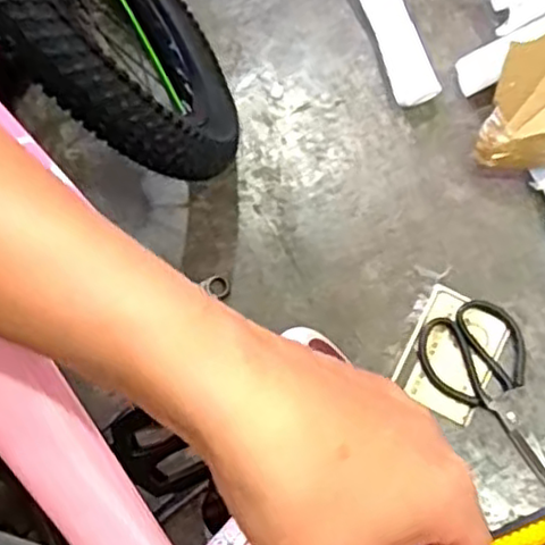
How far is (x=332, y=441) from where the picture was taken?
8.71 inches

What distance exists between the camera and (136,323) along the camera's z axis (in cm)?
21.5

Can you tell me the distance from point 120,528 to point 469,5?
2.703 feet

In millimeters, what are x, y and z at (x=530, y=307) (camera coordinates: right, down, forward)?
(286, 39, 812)

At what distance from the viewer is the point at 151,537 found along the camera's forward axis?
12.45 inches

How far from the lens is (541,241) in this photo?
0.830 meters

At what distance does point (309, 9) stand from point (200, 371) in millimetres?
803

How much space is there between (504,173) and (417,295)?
180 millimetres

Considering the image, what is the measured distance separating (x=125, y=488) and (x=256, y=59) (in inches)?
27.00

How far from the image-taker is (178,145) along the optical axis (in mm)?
608

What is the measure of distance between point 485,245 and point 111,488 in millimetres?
614

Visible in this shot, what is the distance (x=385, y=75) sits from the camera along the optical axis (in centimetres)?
89.9

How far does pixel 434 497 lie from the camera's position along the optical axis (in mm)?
237

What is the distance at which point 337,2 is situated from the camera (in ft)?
3.091

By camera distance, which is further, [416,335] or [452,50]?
[452,50]

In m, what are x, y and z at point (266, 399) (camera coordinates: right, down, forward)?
(-0.002, 0.038, 0.217)

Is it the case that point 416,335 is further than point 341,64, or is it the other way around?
point 341,64

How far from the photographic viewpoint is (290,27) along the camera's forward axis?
92.6cm

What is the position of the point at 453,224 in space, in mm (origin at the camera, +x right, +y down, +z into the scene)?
(205, -53, 842)

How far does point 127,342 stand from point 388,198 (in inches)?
26.36

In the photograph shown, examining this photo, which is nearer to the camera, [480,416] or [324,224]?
[480,416]
